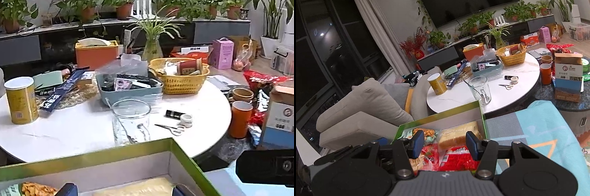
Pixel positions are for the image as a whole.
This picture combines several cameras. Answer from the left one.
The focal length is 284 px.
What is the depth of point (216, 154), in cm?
76.3
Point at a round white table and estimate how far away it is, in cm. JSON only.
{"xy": [85, 128], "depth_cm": 74.4}
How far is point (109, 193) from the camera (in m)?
0.34
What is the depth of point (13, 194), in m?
0.31
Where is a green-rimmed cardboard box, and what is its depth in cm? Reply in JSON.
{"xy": [85, 160], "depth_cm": 36.9}
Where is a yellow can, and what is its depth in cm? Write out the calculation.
Position in the image: (21, 105)
Edge pixels: (18, 77), (26, 124)
Span in pixels = sqrt((26 - 18)**2 + (124 - 77)**2) = 48 px
Real span ~ 13.3 cm
Distance from the camera = focal length * real span / span in pixels = 284 * 13.3 / 48 = 78.7 cm
